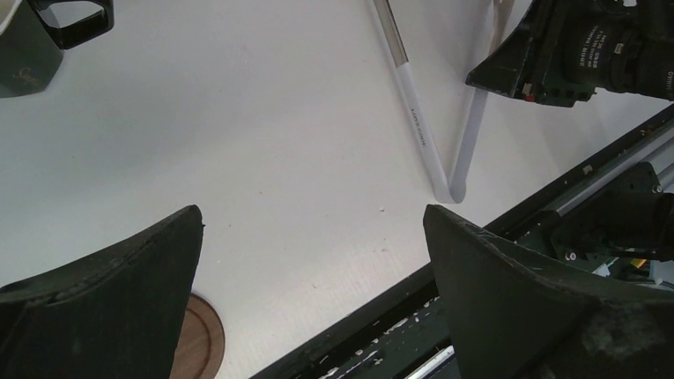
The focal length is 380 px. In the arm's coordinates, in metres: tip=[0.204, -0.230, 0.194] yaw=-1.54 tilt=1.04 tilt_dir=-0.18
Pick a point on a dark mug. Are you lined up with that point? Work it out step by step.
Dark mug: at (5, 41)
Where the gripper would land if it went straight down: (245, 215)
Error right in the picture ≈ -0.139 m
Error up in the picture ≈ 0.089 m
Picture right, in the arm's axes = (cos(yaw), sin(yaw)) = (cos(-1.54), sin(-1.54)) = (0.031, -1.000)
Picture up, in the arm's axes = (-sin(yaw), cos(yaw)) = (1.000, 0.031)
Move = error right * picture right + error up * picture up = -0.139 * (0.031, -1.000) + 0.089 * (1.000, 0.031) = (0.085, 0.142) m
Target = tip + move = (0.204, -0.230) + (0.085, 0.142) = (0.289, -0.088) m
Distance to move = sqrt(0.085^2 + 0.142^2) = 0.165 m
Lined up (within 0.02 m)? 0.165 >= 0.02, so no
